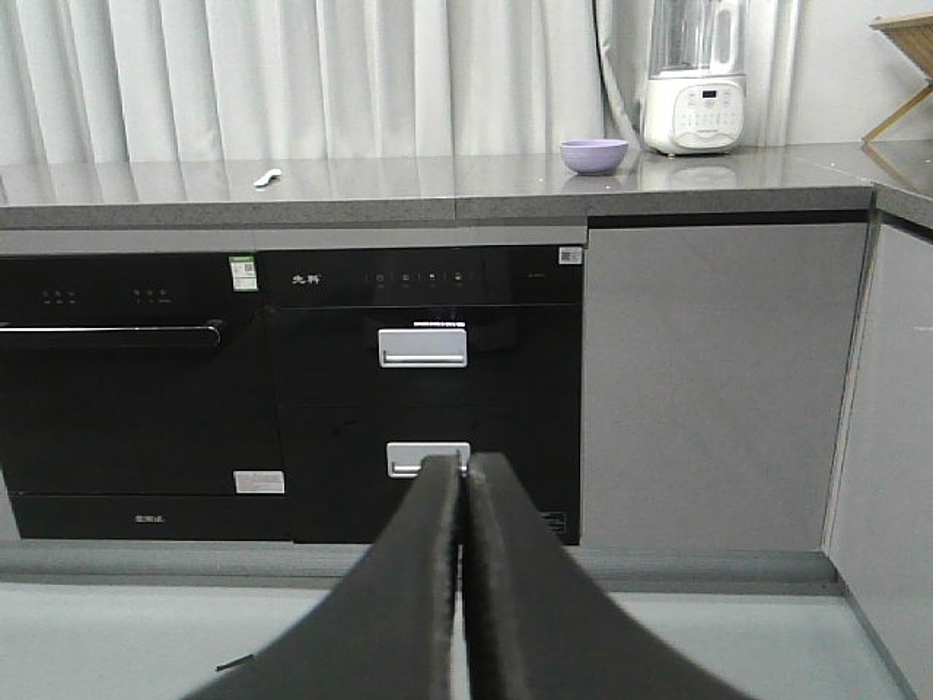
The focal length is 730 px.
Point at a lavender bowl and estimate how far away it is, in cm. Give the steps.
Location: (594, 156)
Endpoints: (561, 156), (623, 156)
Span in pixels = 623 - 561 = 62 px
Real span ≈ 11.4 cm
Distance from the camera = focal length · real span / span in pixels = 730 · 11.4 / 62 = 134.2 cm
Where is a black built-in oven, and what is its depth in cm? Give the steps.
Location: (413, 353)
Endpoints: (277, 395), (579, 395)
Span in pixels = 579 - 277 = 302 px
Real span ≈ 57.6 cm
Distance from the camera = focal length · real span / span in pixels = 730 · 57.6 / 302 = 139.2 cm
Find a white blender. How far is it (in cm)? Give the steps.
Location: (694, 95)
Endpoints: (649, 77), (744, 77)
Span in pixels = 744 - 649 = 95 px
Real span ≈ 19.7 cm
Distance from the camera = focal length · real span / span in pixels = 730 · 19.7 / 95 = 151.4 cm
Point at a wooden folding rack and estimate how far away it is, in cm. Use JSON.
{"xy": [908, 32], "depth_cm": 153.0}
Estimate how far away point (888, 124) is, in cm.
172.0
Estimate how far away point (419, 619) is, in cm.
7.2
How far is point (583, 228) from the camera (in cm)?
125.7
